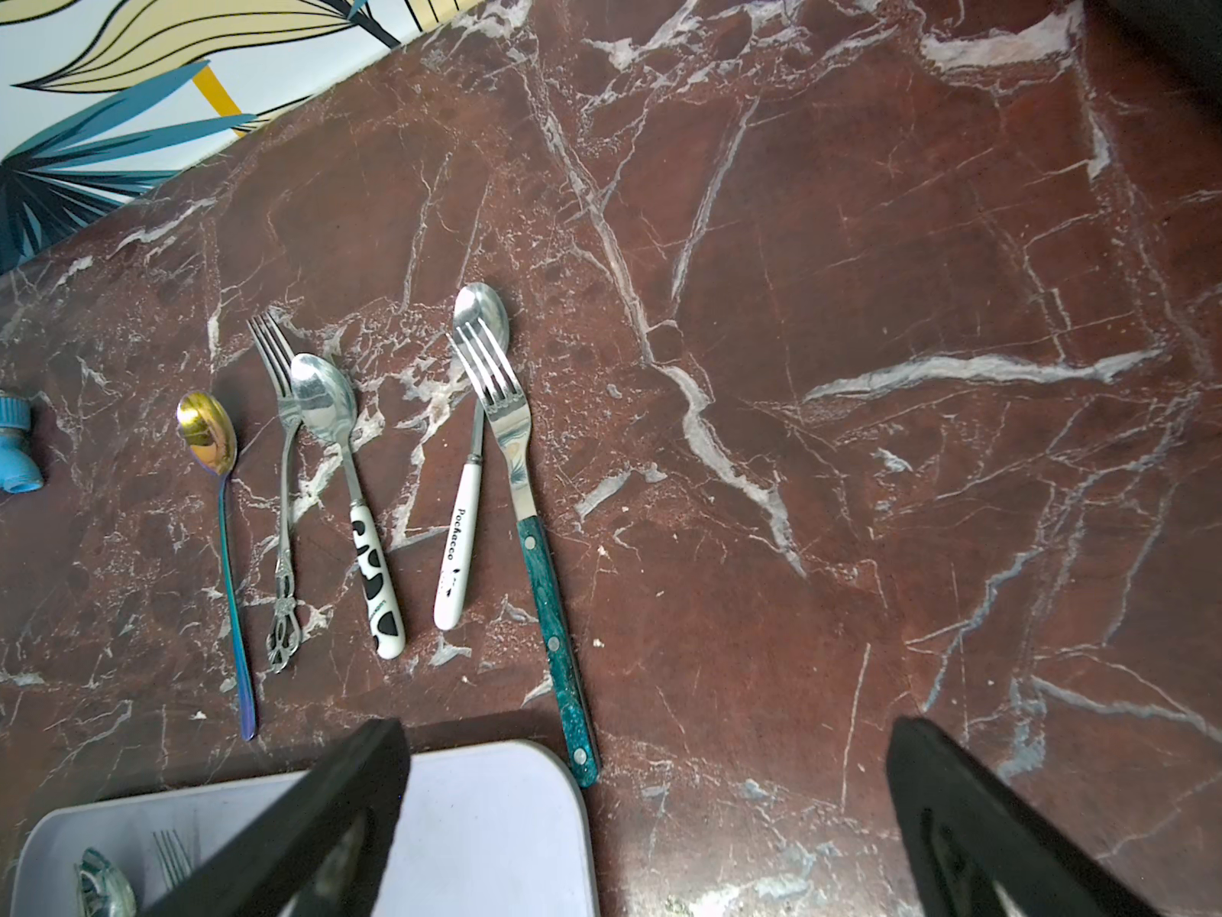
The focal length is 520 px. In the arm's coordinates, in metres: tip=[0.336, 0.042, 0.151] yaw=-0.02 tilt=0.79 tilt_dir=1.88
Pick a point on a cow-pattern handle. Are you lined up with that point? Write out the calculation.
Cow-pattern handle: pixel (387, 628)
Going straight down, the gripper lands at: (743, 665)
Error right in the picture ≈ -0.182 m
Error up in the picture ≈ 0.011 m
Picture right, in the arm's axes = (cos(yaw), sin(yaw)) = (cos(-0.02), sin(-0.02)) = (1.000, -0.020)
Picture up, in the arm's axes = (-sin(yaw), cos(yaw)) = (0.020, 1.000)
Move = error right × picture right + error up × picture up = -0.182 × (1.000, -0.020) + 0.011 × (0.020, 1.000) = (-0.182, 0.015) m
New position = tip + move = (0.336, 0.042) + (-0.182, 0.015) = (0.154, 0.057) m
Length of the move = √((-0.182)² + 0.015²) = 0.183 m
Lined up (within 0.02 m)? 0.183 ≥ 0.02, so no
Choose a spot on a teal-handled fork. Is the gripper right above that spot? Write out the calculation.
Teal-handled fork: pixel (489, 371)
Going straight down, the gripper lands at: (743, 665)
Error right in the picture ≈ -0.133 m
Error up in the picture ≈ 0.139 m
Picture right, in the arm's axes = (cos(yaw), sin(yaw)) = (cos(-0.02), sin(-0.02)) = (1.000, -0.020)
Picture up, in the arm's axes = (-sin(yaw), cos(yaw)) = (0.020, 1.000)
Move = error right × picture right + error up × picture up = -0.133 × (1.000, -0.020) + 0.139 × (0.020, 1.000) = (-0.130, 0.142) m
New position = tip + move = (0.336, 0.042) + (-0.130, 0.142) = (0.206, 0.184) m
Length of the move = √((-0.130)² + 0.142²) = 0.193 m
Lined up (within 0.02 m)? 0.193 ≥ 0.02, so no
